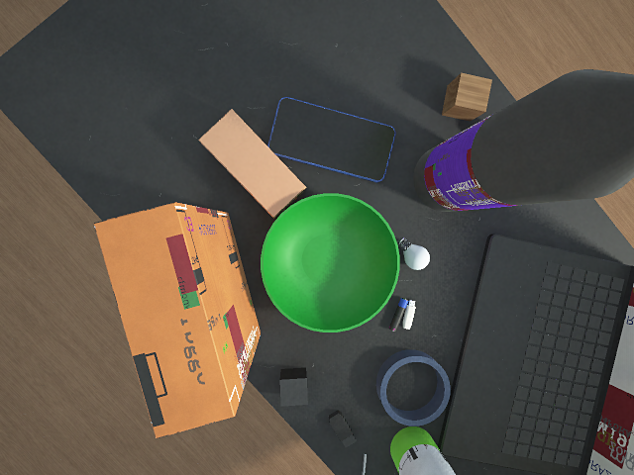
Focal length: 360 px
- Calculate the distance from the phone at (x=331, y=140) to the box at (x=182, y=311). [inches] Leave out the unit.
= 11.5
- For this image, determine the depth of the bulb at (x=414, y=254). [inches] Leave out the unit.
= 17.7
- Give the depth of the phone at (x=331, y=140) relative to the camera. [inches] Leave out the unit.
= 18.1
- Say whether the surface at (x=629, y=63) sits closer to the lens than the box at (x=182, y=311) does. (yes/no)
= No.
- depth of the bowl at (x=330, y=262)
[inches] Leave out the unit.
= 18.4
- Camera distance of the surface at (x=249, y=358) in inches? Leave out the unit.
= 14.2
